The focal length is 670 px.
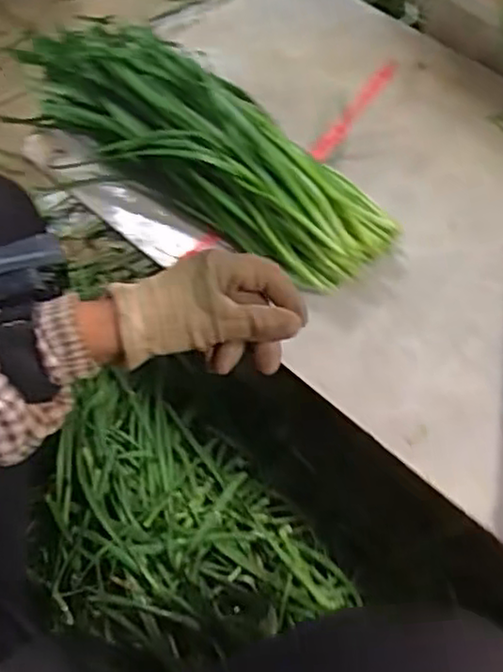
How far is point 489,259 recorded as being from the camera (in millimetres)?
613

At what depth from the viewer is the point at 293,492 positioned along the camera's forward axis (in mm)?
726

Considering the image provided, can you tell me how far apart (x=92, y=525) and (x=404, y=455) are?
1.041 feet

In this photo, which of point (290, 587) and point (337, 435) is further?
point (337, 435)

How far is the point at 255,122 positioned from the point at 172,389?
1.107ft

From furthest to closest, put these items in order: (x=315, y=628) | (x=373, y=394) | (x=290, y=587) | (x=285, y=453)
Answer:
(x=285, y=453) → (x=290, y=587) → (x=373, y=394) → (x=315, y=628)

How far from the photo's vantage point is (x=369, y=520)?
0.71m

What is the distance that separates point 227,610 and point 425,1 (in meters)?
0.75

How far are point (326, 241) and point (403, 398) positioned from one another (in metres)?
0.15

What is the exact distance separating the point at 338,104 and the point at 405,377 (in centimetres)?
33.3

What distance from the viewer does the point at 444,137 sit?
2.256ft

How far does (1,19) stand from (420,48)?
1.04 m

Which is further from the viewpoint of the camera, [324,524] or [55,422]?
[324,524]

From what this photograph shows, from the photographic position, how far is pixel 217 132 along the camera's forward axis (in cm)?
60.7

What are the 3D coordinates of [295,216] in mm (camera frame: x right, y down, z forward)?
(38, -103, 572)

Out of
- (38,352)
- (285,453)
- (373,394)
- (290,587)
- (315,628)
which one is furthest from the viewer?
(285,453)

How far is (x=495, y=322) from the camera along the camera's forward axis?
0.58m

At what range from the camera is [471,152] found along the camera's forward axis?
26.64 inches

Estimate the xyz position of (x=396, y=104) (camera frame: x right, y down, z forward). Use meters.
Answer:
(0.156, -0.248, 0.706)

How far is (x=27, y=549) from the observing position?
0.71 metres

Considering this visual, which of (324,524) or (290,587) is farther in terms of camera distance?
(324,524)

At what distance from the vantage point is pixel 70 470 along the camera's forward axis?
0.70 meters

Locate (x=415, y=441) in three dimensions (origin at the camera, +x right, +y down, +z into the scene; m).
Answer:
(0.130, 0.084, 0.527)
